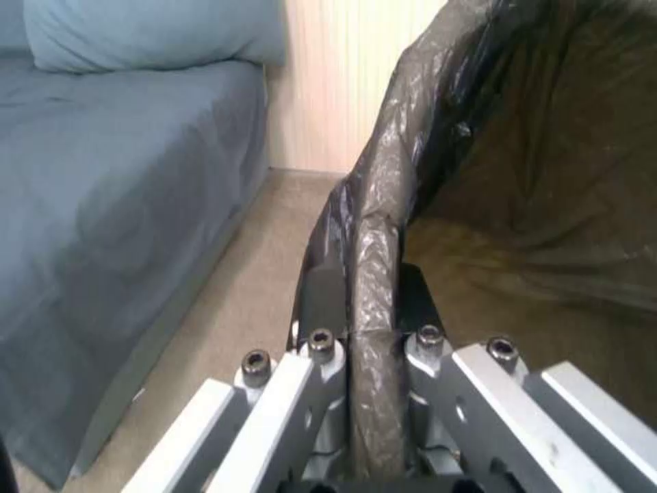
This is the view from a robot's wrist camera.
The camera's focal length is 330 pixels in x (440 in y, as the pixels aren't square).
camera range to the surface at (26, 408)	37.8 cm
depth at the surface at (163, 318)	62.6 cm
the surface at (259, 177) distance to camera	94.0 cm
